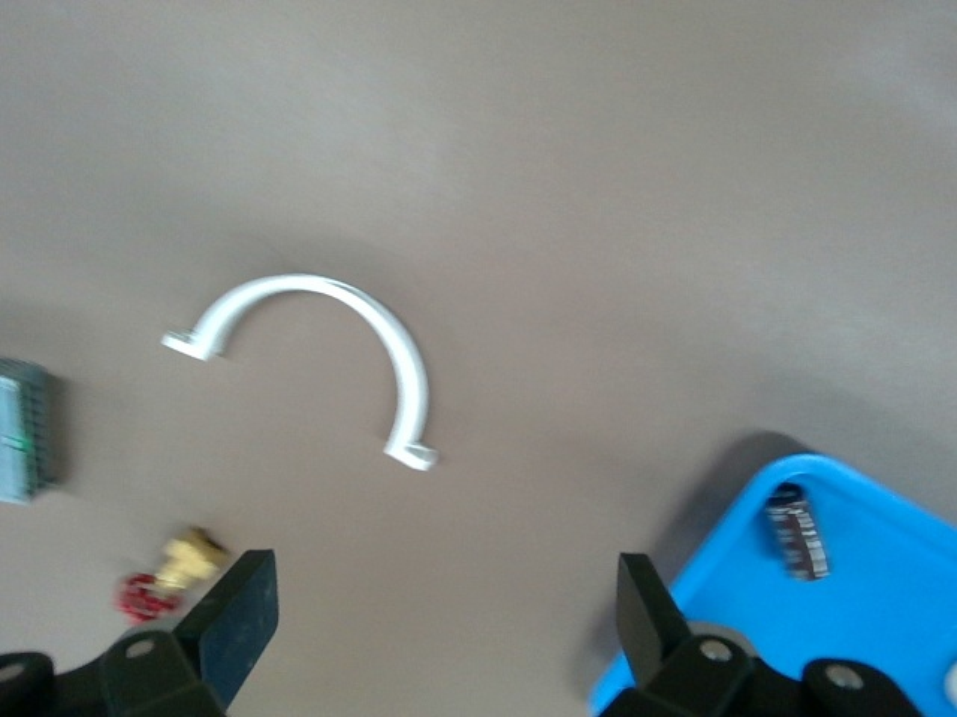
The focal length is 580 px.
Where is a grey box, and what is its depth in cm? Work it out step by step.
Position in the image: (29, 435)
Endpoints: (27, 362), (27, 502)
Size in pixels = 502 - 362 = 140 px
Physical size: about 10.5 cm
Distance = focal length * physical size / size in pixels = 580 * 10.5 / 140 = 43.5 cm
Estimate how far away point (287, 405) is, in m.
0.425
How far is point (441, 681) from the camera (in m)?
0.468
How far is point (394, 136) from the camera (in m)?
0.376
